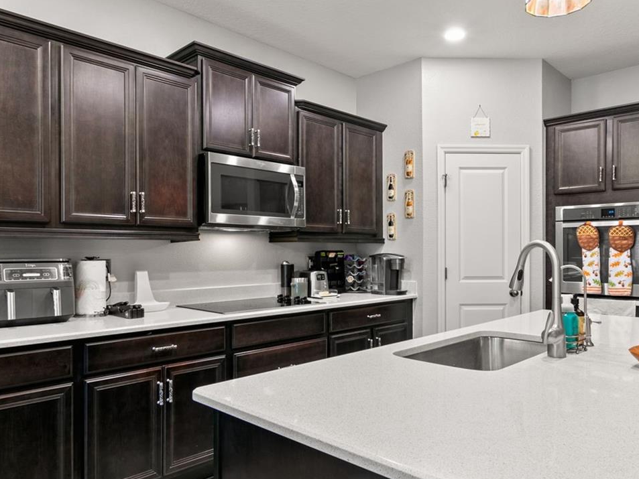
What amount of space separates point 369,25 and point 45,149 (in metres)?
2.21

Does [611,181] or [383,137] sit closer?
[611,181]

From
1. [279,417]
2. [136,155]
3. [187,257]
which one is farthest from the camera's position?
[187,257]

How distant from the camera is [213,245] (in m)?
3.55

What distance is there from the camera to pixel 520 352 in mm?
1930

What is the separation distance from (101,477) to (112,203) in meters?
1.31

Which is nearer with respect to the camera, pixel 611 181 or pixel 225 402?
pixel 225 402

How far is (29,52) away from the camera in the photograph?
8.06 ft

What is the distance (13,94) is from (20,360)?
1.19 m

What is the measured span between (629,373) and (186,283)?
2.65 meters

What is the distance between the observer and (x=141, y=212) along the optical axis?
9.25 feet

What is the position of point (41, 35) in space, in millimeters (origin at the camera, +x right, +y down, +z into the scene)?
(-1303, -964, 2497)

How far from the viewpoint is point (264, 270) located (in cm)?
388

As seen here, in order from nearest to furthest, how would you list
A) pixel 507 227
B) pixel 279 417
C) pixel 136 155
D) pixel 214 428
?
pixel 279 417 → pixel 214 428 → pixel 136 155 → pixel 507 227

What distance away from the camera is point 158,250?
323 cm

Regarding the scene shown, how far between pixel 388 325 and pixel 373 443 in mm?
3012

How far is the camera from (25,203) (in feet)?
7.93

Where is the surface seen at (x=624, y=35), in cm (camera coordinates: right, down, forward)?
(220, -147, 357)

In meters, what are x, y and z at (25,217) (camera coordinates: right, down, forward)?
(-1.34, -0.10, 2.42)

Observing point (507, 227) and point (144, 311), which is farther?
point (507, 227)

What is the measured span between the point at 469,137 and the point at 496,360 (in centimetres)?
254

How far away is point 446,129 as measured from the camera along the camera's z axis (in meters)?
4.11

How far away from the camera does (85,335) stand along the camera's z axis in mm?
2272
